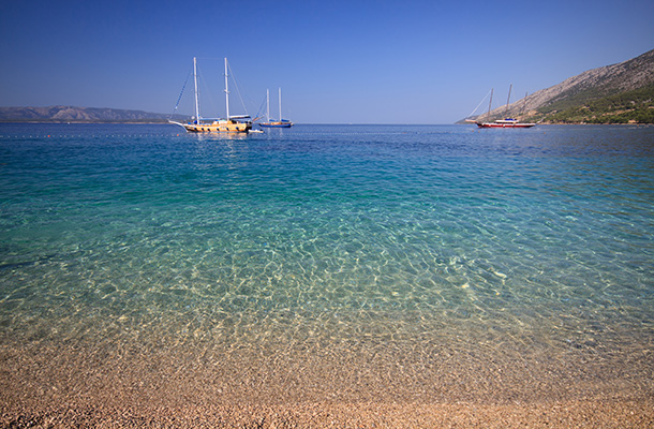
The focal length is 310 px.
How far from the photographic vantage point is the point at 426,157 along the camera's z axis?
110ft

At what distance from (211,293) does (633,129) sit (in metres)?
110

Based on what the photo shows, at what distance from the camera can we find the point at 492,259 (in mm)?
7586

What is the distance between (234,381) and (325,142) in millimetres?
56918

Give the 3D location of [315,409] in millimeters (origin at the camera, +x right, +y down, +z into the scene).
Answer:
(-124, 2139, 3432)

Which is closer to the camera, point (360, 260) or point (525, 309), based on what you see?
point (525, 309)

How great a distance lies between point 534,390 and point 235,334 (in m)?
4.08

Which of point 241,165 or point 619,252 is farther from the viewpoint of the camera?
point 241,165

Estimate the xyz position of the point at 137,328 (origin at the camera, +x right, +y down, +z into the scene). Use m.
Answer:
(-3.02, 1.82, 4.99)

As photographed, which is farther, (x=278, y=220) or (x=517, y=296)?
(x=278, y=220)

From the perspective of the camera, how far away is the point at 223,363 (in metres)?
4.22

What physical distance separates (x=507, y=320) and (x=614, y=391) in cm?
164

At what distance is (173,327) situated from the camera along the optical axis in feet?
16.5

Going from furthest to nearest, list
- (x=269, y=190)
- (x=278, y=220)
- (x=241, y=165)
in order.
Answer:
(x=241, y=165)
(x=269, y=190)
(x=278, y=220)

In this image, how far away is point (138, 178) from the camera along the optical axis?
1912cm

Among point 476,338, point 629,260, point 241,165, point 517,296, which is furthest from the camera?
point 241,165

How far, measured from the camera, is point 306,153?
36.8 m

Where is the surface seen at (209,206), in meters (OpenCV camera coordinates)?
(-4.75, -0.33, 12.63)

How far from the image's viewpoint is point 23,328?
16.1 ft

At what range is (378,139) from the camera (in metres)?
67.5

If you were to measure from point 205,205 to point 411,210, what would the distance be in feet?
27.0

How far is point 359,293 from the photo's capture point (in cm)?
614

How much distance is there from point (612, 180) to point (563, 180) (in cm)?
252
